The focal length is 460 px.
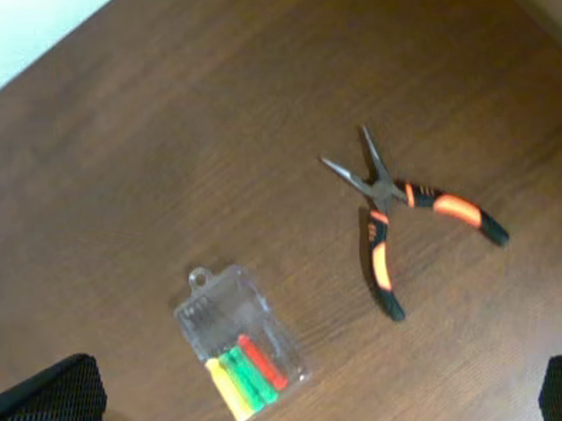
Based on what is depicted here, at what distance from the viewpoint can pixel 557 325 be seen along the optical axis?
1.100 ft

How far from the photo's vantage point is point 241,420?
365 millimetres

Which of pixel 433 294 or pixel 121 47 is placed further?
pixel 121 47

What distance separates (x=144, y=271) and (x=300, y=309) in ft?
0.493

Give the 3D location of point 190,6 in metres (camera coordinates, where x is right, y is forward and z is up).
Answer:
(-0.091, 0.477, 0.210)

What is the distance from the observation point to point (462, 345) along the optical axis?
35.0 cm

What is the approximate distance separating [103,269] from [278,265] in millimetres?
168

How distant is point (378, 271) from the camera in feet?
1.185

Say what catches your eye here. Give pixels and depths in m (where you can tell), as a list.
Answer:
- clear case [238,351]
- long-nose pliers [381,235]: 0.366 m

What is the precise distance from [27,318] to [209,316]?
0.598 ft

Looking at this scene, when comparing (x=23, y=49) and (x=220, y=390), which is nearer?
(x=220, y=390)

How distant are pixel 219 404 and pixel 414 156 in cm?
26.8

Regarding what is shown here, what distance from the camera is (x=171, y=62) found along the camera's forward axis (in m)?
0.469

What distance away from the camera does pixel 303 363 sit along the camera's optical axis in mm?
378

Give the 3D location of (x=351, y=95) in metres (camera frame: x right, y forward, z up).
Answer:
(0.065, 0.414, 0.105)

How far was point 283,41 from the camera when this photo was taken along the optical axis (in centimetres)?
44.3

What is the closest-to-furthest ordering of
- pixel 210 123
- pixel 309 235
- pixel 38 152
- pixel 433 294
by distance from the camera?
pixel 433 294 → pixel 309 235 → pixel 210 123 → pixel 38 152

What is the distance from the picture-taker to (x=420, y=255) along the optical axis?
14.61 inches
